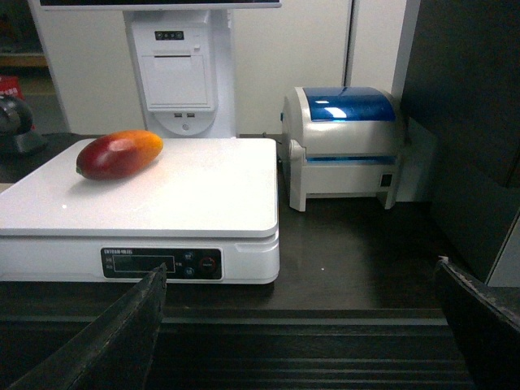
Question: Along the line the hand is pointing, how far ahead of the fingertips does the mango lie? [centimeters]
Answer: 30.8

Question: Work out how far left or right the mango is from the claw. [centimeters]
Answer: left by 19.7

